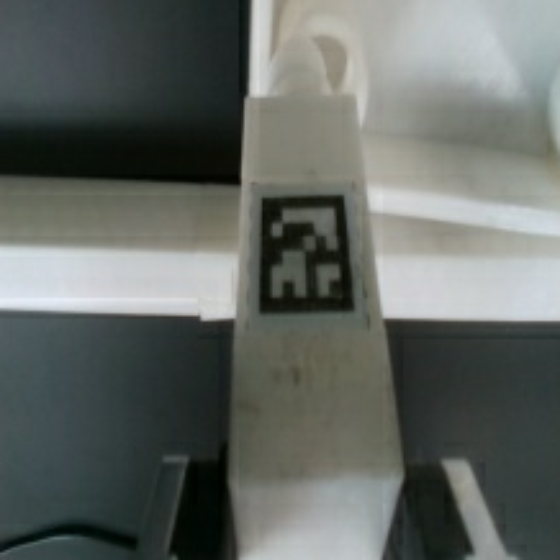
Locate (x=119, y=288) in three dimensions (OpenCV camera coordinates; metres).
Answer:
(-0.069, 0.002, 0.175)

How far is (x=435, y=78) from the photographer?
0.552ft

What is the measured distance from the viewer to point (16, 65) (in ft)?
0.560

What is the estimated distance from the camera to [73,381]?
0.243m

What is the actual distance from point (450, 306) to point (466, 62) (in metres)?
0.058

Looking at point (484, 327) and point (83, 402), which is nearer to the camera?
point (484, 327)

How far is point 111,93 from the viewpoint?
0.175 metres

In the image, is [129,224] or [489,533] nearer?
[489,533]

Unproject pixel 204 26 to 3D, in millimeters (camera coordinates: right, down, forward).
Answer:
(-30, -57, 163)

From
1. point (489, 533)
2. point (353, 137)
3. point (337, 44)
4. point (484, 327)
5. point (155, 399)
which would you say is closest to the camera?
point (489, 533)

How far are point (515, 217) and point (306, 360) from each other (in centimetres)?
12.6

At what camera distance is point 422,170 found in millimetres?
175

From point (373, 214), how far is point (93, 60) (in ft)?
0.405

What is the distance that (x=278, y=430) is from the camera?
0.236 ft

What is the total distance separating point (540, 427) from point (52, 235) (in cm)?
27.9

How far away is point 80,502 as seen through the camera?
0.951 feet

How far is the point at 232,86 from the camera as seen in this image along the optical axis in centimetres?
17.2

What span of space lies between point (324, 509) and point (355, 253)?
0.030 m

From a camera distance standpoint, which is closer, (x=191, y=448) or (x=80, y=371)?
(x=80, y=371)

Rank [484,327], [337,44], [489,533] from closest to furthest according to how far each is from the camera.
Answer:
[489,533], [337,44], [484,327]

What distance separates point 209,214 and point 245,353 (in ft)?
0.357

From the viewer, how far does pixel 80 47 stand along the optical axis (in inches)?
6.60

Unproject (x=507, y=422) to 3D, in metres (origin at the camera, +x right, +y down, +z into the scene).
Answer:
(0.142, 0.050, 0.253)
